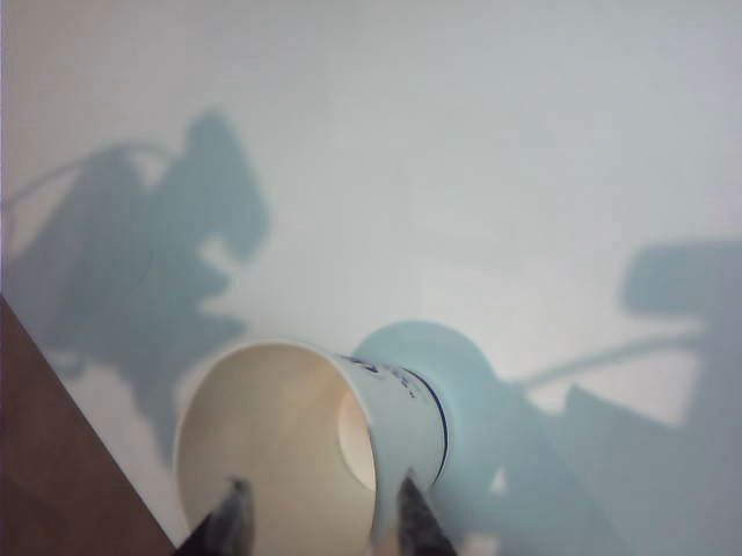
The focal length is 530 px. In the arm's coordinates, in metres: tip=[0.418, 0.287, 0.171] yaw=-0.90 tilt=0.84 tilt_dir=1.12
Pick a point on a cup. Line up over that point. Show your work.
Cup: at (326, 431)
Going straight down, the gripper lands at: (498, 427)
Error right in the image: about -0.075 m
Error up in the image: about -0.006 m
Image right, in the arm's axes = (cos(yaw), sin(yaw)) = (cos(-0.90), sin(-0.90)) = (0.622, -0.783)
Image up, in the arm's axes = (-sin(yaw), cos(yaw)) = (0.783, 0.622)
Move = error right * image right + error up * image up = -0.075 * (0.622, -0.783) + (-0.006) * (0.783, 0.622) = (-0.051, 0.055) m
Target = tip + move = (0.418, 0.287) + (-0.051, 0.055) = (0.367, 0.342) m
Distance to move = sqrt((-0.051)^2 + 0.055^2) = 0.075 m
Already lined up (within 0.02 m)? 0.075 >= 0.02, so no
